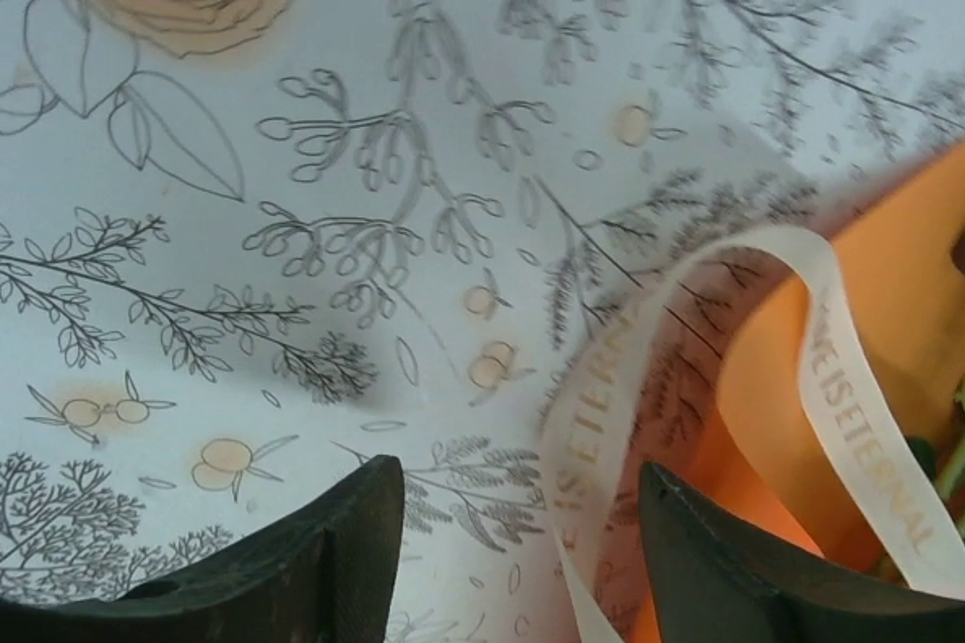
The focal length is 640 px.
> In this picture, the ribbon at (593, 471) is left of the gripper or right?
Right.
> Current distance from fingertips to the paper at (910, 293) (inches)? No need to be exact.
6 inches.
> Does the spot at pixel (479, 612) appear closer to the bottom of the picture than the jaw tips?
Yes.
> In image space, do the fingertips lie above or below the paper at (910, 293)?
The fingertips appear below the paper at (910, 293) in the photo.
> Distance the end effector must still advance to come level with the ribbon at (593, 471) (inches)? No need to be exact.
1 inch.
